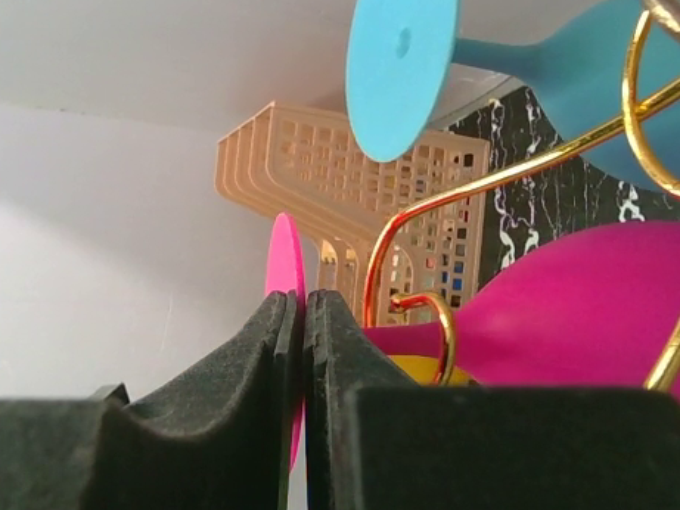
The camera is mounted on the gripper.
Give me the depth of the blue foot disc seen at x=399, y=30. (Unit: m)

0.18 metres

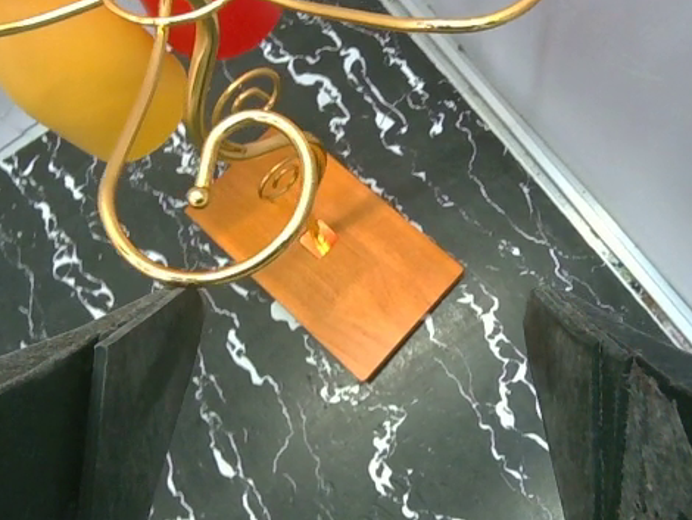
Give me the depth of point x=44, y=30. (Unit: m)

0.28 metres

